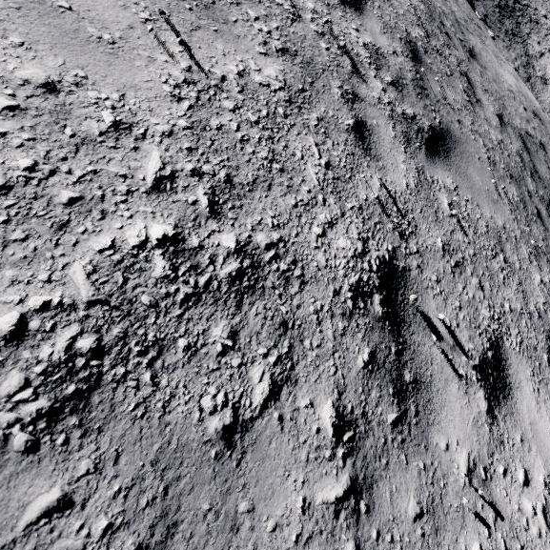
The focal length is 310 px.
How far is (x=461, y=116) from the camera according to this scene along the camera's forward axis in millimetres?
4251

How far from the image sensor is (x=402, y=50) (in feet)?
12.6

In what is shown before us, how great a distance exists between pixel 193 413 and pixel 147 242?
64cm

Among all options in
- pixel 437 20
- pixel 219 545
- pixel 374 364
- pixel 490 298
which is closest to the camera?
pixel 219 545

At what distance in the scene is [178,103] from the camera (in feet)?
4.94

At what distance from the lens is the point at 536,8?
147 ft

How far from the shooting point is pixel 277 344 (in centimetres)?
131

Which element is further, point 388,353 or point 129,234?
point 388,353

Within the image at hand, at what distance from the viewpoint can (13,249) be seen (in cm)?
93

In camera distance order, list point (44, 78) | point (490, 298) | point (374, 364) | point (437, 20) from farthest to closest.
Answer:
point (437, 20) → point (490, 298) → point (374, 364) → point (44, 78)

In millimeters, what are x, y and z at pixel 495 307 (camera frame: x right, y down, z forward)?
(1813, 267, 2536)

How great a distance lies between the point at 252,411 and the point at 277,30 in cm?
265

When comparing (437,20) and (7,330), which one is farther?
(437,20)

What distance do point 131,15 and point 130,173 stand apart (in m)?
1.00

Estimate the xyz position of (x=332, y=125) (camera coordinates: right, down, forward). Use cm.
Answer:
(42, -109, 223)

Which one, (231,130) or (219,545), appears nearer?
(219,545)

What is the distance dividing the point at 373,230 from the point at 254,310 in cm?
110

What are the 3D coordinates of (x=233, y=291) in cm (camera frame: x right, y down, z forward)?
(-18, 7, 129)

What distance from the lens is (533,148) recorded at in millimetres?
6973

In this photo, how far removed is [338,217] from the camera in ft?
6.08

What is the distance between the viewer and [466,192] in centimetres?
318

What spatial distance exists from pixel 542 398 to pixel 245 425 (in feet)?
8.11

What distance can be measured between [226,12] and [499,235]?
326 cm
